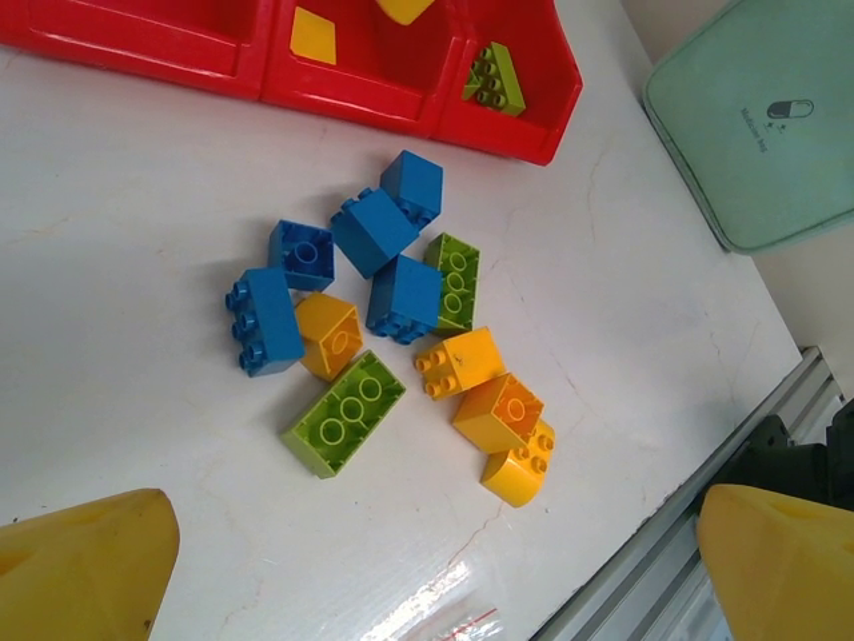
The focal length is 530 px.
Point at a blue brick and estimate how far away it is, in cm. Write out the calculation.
Position in the image: (264, 327)
Edge pixels: (250, 270), (275, 372)
Size in pixels = sqrt((275 - 250)^2 + (372 - 270)^2) = 105 px
Real size: about 5.2 cm
Depth = focal length * real size / size in pixels = 530 * 5.2 / 105 = 26.2 cm
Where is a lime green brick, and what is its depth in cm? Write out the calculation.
Position in the image: (499, 94)
Edge pixels: (481, 86), (516, 75)
Size in pixels = sqrt((516 - 481)^2 + (86 - 75)^2) = 37 px
Real size: about 3.0 cm
Depth = focal length * real size / size in pixels = 530 * 3.0 / 37 = 43.0 cm
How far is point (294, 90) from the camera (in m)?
0.304
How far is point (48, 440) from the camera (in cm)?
21.6
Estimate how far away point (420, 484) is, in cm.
30.5
